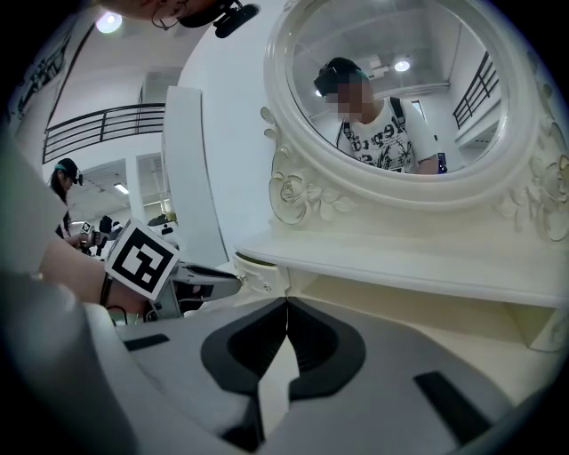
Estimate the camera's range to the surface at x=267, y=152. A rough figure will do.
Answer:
Maybe 39 cm.
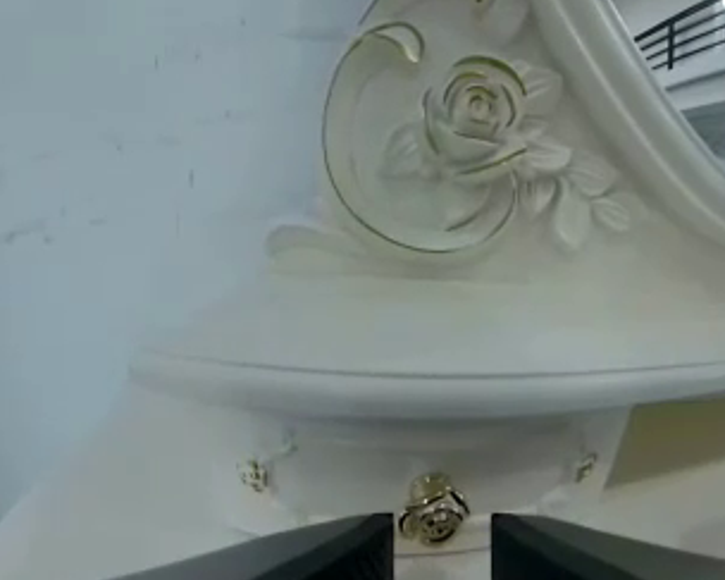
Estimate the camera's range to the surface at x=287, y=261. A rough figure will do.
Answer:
Maybe 22 cm.
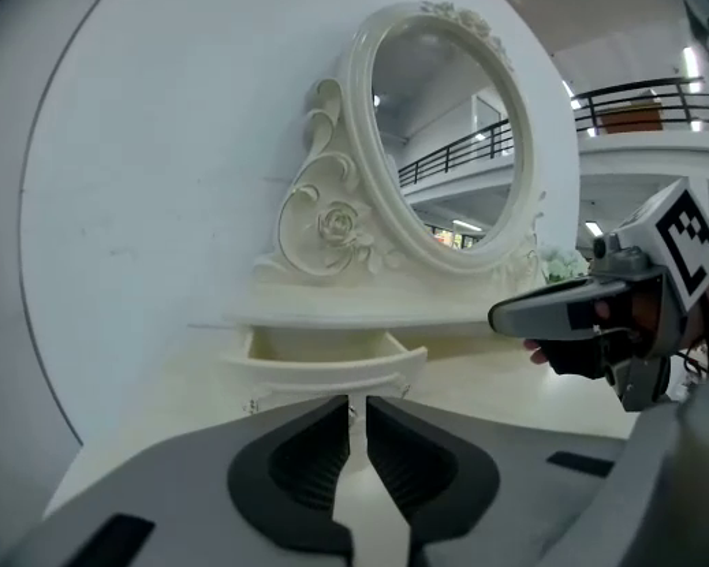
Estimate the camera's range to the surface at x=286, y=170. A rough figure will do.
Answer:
Maybe 31 cm.
